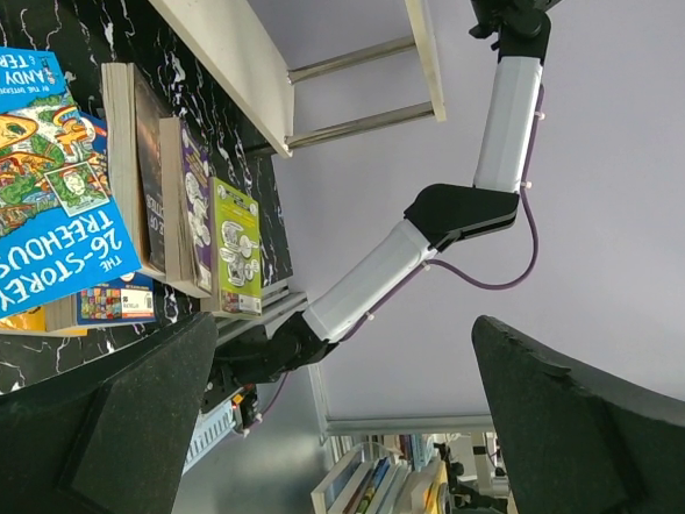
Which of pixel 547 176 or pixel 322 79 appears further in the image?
pixel 322 79

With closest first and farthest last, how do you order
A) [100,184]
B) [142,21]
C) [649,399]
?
[649,399]
[100,184]
[142,21]

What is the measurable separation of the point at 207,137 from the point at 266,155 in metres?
0.162

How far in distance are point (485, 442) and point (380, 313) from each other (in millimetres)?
389

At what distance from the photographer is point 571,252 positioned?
799 millimetres

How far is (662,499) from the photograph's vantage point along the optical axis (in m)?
0.061

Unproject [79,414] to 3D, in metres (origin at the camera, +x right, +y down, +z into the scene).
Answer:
(-0.043, 0.026, 0.075)

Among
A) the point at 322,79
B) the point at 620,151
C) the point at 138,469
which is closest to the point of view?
the point at 138,469

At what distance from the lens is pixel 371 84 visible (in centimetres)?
86.5

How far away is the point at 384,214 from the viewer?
0.889 metres

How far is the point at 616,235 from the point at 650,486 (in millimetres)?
836

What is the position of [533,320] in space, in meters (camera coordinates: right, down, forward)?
(0.354, 0.118, 0.833)

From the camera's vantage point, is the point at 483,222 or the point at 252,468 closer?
the point at 483,222

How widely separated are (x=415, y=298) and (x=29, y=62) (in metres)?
0.701

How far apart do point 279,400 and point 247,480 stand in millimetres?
156

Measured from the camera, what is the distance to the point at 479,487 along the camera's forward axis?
3.373 feet

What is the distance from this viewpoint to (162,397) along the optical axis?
108 millimetres

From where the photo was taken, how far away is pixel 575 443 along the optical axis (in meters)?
0.083

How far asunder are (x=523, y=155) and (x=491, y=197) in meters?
0.067

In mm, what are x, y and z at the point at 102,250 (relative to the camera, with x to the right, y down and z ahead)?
(-203, -5, 384)

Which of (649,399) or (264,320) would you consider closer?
(649,399)

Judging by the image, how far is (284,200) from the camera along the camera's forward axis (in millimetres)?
940

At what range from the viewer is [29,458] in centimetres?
6.4
